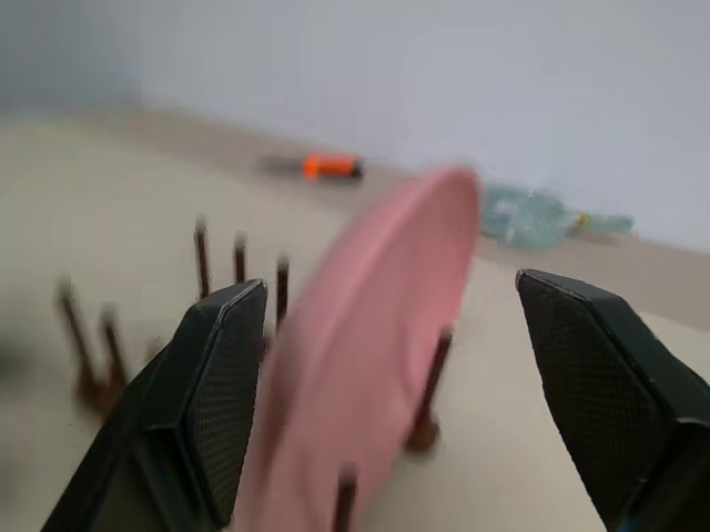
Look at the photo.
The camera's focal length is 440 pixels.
Find the distance between point (202, 461) and point (632, 314). I need it in centimeters.
7.2 cm

Find the distance between point (202, 441) and point (112, 95). I need it in centimeters.
96.7 cm

Find the distance between point (646, 345) and point (598, 299). I need it in centimeters.
1.1 cm

Of the two, point (112, 95) and point (632, 314), which one is farther back?
point (112, 95)

Estimate how far from the lens point (646, 345) is. I need it in centimeters.
6.6 cm

